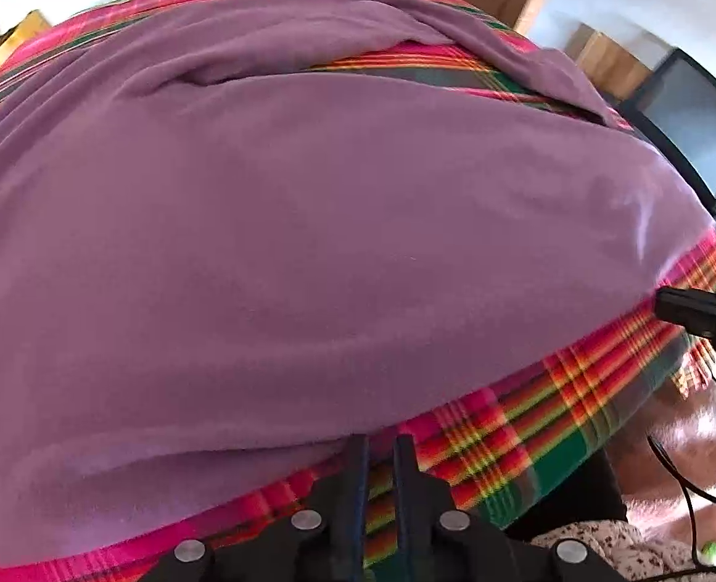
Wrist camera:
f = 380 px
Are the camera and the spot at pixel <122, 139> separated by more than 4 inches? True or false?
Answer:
true
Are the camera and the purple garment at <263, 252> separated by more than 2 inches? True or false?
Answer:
true
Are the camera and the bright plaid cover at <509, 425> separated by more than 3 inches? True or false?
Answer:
true
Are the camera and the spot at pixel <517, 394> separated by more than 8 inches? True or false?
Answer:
false
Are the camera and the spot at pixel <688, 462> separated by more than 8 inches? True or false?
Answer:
true
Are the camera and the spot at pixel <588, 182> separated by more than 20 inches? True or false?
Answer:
false
